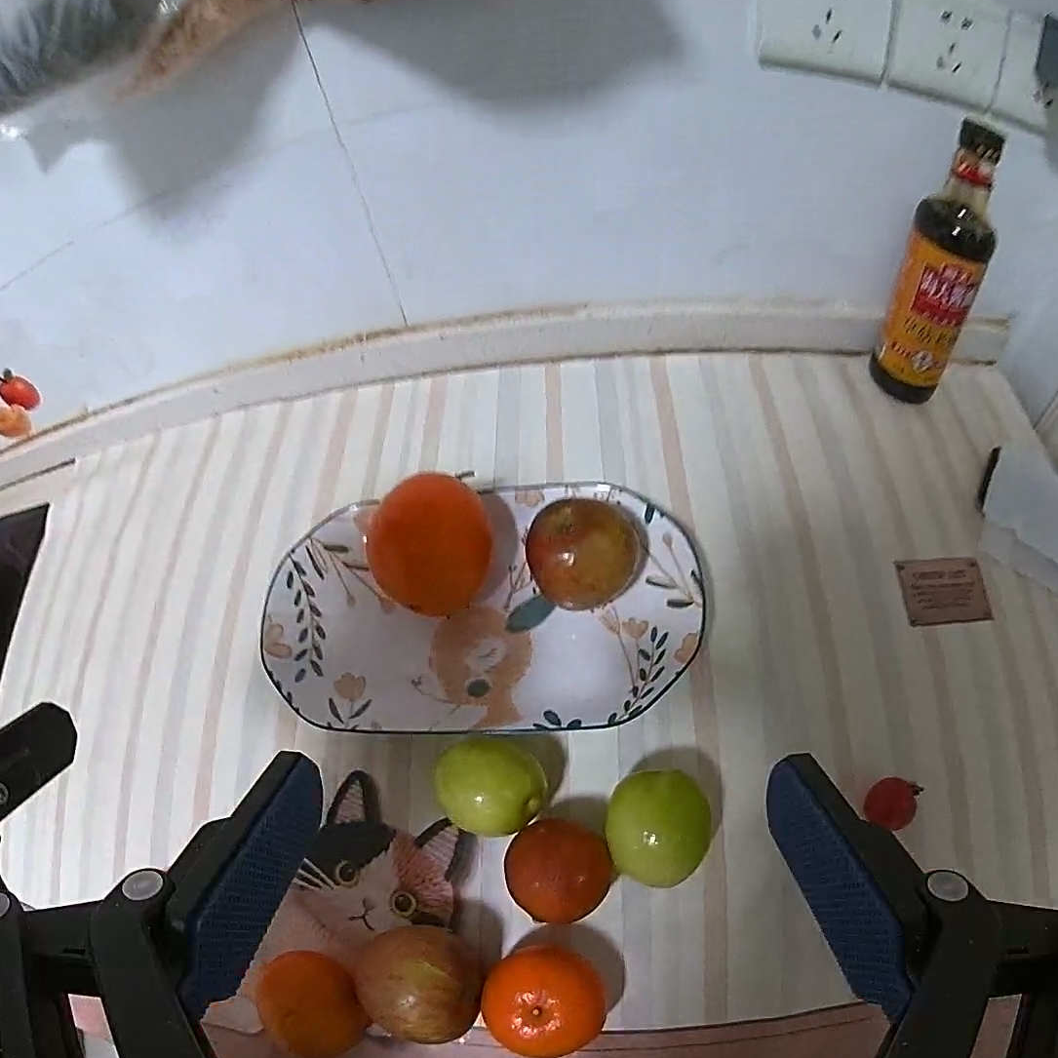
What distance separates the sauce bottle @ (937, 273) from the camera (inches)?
12.2 in
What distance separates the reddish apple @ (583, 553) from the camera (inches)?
12.9 in
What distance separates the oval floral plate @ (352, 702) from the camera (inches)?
14.0 in
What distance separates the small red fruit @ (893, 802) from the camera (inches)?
11.1 in
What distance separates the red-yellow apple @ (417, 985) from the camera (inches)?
9.6 in
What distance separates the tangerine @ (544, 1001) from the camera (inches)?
9.5 in
